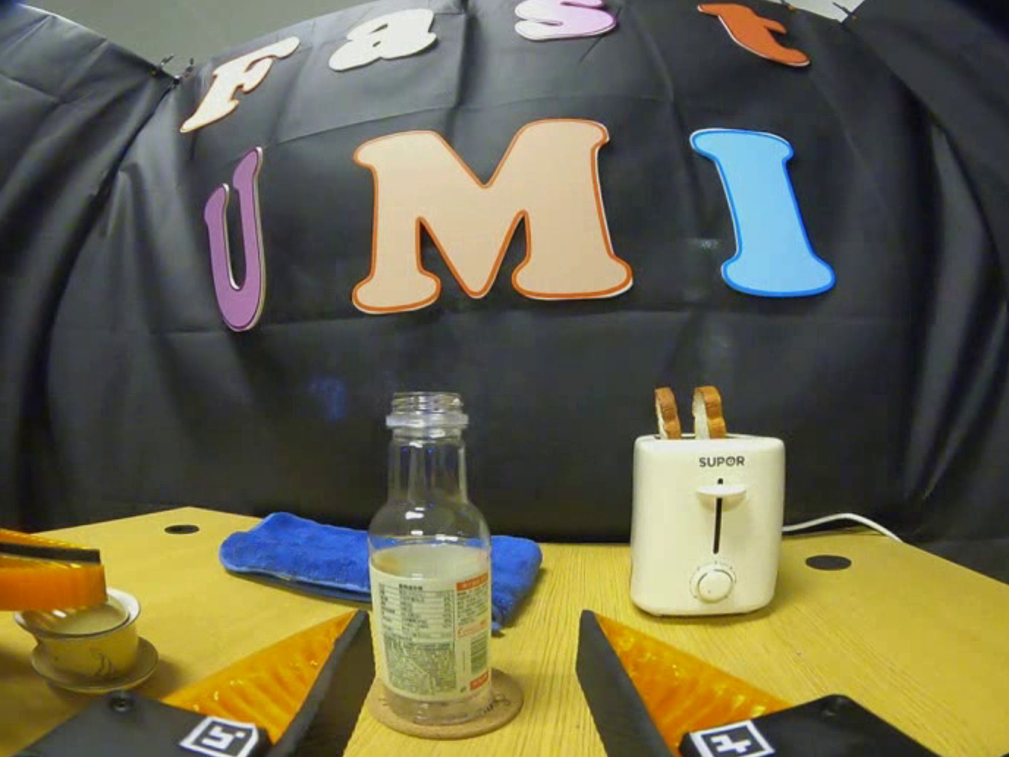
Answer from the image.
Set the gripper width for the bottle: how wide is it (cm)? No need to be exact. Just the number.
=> 6
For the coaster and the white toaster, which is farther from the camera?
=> white toaster
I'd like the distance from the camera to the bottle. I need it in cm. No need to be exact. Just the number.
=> 20
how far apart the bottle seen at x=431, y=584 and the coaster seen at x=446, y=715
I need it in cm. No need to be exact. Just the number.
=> 10
